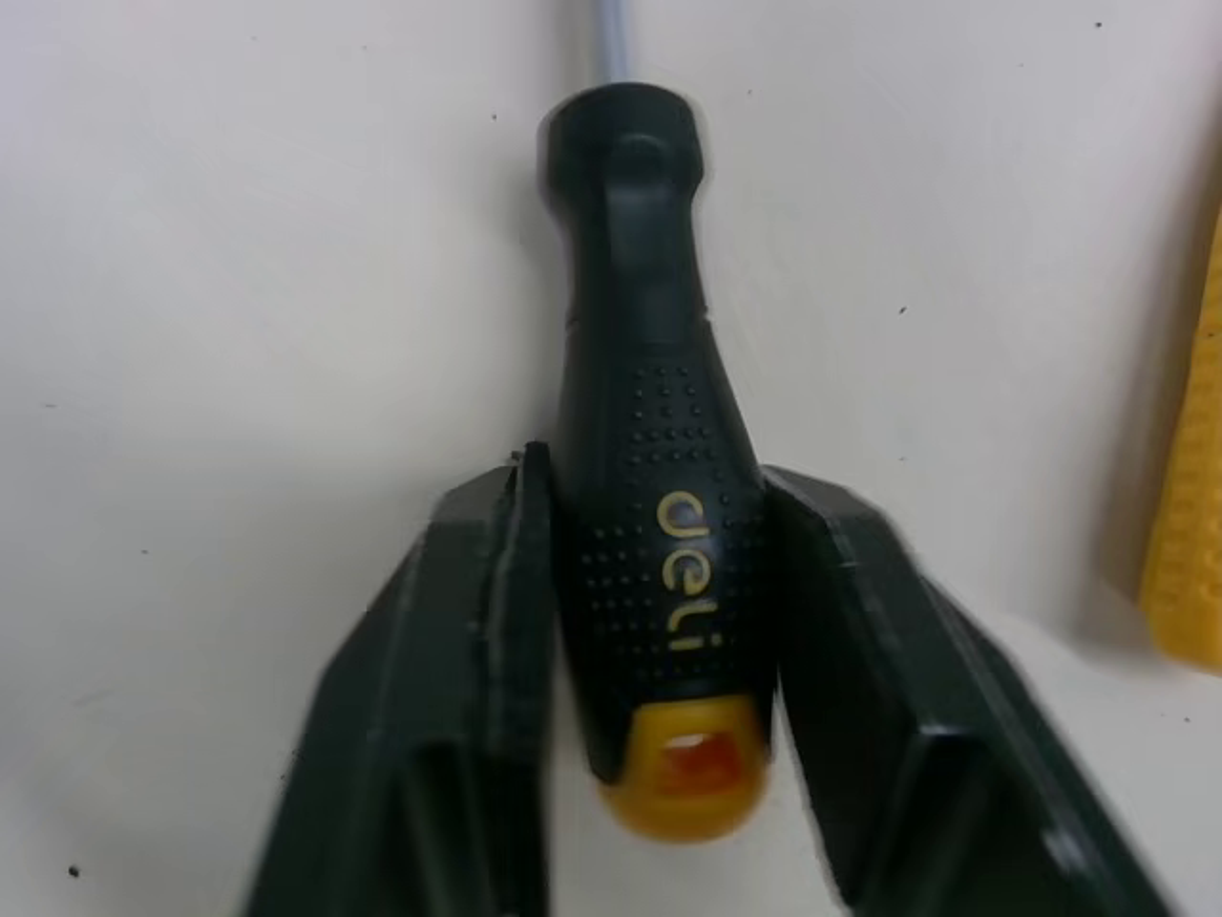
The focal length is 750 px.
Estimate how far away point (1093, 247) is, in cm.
11.4
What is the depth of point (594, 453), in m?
0.084
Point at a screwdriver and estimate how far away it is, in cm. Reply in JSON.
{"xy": [663, 583], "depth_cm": 7.8}
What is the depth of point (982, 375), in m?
0.112
